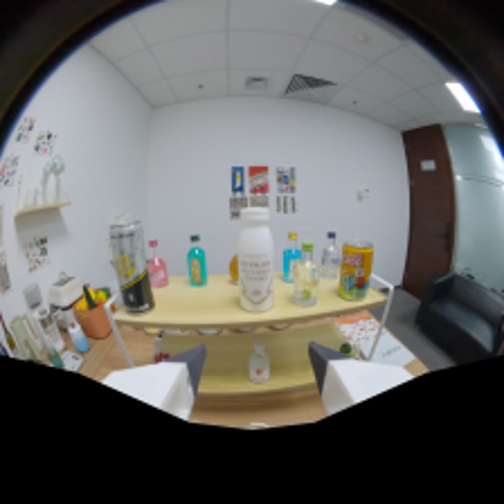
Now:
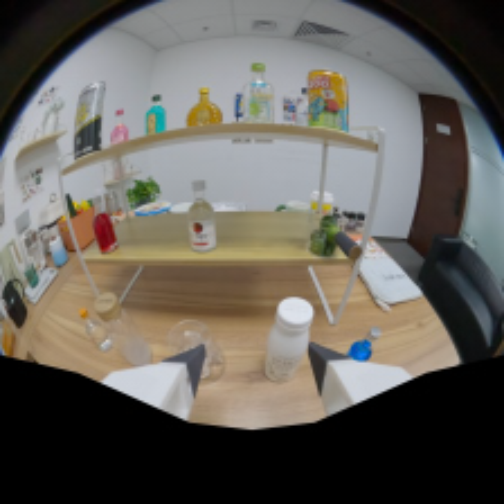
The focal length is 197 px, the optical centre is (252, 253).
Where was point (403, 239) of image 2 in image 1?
[398, 286]
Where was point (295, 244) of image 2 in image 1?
hidden
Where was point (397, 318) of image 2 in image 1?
hidden
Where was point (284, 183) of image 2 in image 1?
[281, 255]
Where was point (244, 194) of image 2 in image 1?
hidden
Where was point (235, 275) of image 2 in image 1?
hidden
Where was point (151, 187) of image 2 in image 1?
hidden
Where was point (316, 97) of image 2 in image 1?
[348, 273]
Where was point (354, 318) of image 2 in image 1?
hidden
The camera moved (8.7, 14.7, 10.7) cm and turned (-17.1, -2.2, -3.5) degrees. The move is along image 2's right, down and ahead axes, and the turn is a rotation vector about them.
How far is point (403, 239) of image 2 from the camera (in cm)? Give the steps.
Match in image 1: (398, 286)
Lens distortion: too large to triangulate
Depth ≈ 237.8 cm
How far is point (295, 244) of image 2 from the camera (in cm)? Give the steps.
Match in image 1: hidden, so can't triangulate
Depth ≈ 30.2 cm
